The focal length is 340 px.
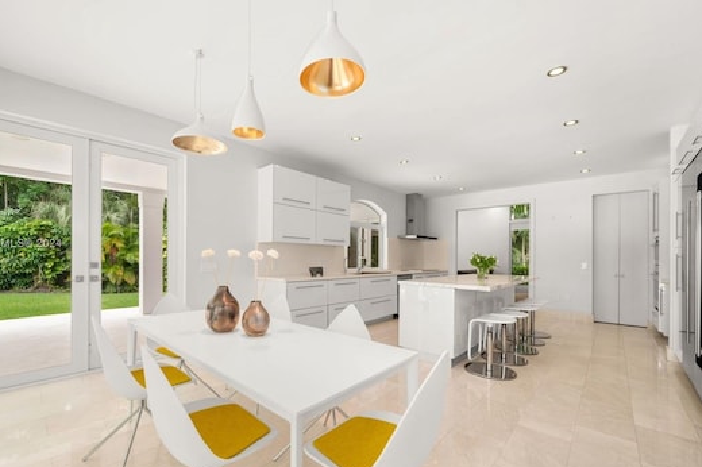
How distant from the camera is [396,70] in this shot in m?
2.68

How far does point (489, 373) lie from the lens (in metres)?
3.24

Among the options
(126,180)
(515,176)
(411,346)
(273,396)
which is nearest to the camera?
(273,396)

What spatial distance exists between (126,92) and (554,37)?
3.28 metres

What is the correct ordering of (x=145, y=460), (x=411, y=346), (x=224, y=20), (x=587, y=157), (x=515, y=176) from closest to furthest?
(x=145, y=460) → (x=224, y=20) → (x=411, y=346) → (x=587, y=157) → (x=515, y=176)

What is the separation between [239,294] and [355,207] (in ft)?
10.5

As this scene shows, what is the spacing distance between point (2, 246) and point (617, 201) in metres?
8.12

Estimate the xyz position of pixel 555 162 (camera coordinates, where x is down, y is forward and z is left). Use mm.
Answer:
(-1023, 5338, -2937)

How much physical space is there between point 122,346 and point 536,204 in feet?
22.9

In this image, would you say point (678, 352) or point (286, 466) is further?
point (678, 352)

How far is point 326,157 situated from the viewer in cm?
493

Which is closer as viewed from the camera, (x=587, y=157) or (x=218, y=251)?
(x=218, y=251)

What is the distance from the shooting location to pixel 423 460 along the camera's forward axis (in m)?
1.13

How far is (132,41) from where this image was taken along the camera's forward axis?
2200mm

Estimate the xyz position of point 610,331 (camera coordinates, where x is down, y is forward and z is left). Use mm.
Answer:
(1452, 5383, -3779)

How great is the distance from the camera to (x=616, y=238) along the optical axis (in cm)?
618

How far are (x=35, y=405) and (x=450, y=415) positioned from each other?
9.81 feet

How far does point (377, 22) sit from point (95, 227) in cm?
289

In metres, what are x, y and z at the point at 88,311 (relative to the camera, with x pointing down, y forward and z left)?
(0.71, 2.90, 2.41)

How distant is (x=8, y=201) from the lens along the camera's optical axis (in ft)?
8.39

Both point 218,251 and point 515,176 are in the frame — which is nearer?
point 218,251

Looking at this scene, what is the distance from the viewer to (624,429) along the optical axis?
234 cm

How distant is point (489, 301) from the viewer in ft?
14.3
